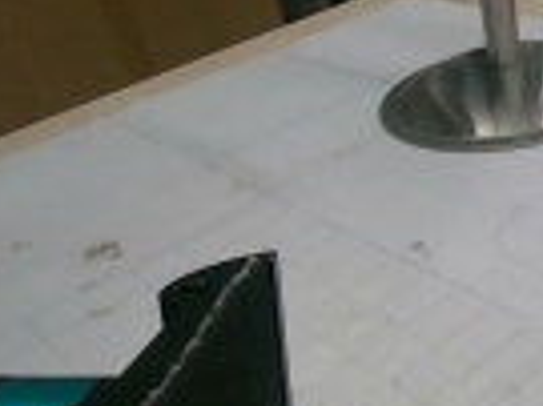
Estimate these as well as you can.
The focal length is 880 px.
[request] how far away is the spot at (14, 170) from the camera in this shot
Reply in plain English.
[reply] 22.2 inches.
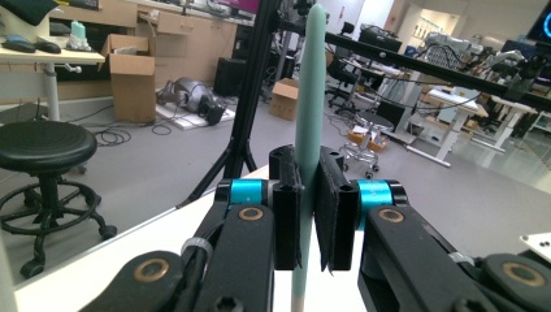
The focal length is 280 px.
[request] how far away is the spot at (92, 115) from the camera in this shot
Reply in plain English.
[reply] 82.7 inches.
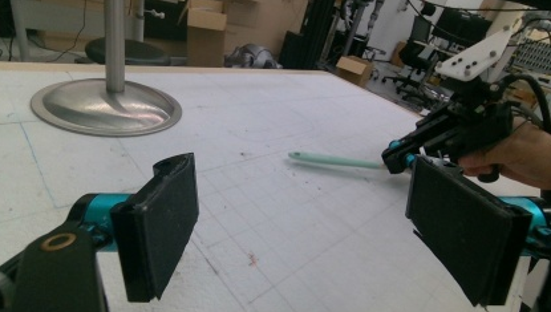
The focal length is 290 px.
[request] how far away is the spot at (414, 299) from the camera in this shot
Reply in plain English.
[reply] 8.1 inches.
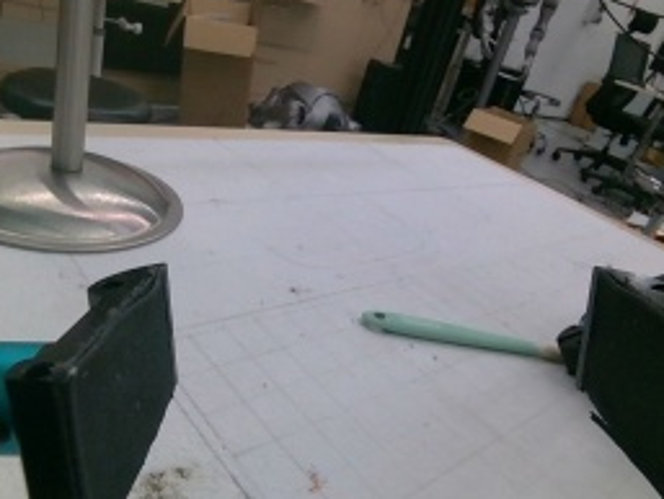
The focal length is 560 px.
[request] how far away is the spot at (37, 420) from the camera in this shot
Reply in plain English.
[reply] 2.4 inches.
